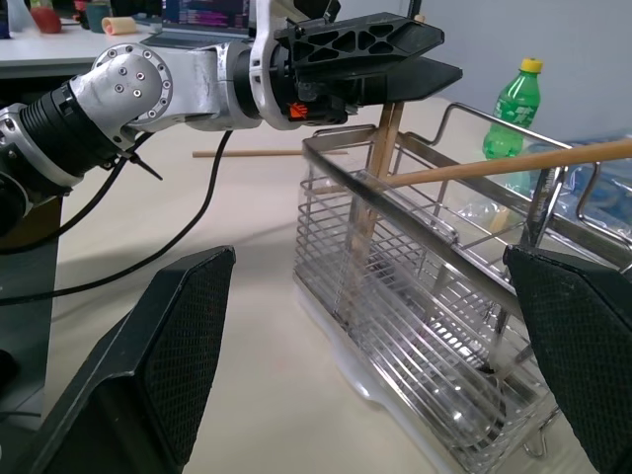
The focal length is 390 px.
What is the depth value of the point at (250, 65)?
24.2 centimeters
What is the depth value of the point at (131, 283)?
33.8 centimeters
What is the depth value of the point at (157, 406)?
6.1 centimeters
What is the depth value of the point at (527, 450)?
25.1 centimeters
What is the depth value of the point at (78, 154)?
26.6 centimeters
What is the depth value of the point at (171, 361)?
6.5 centimeters
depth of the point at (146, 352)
5.9 centimeters
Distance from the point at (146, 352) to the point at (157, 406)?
0.9 centimeters
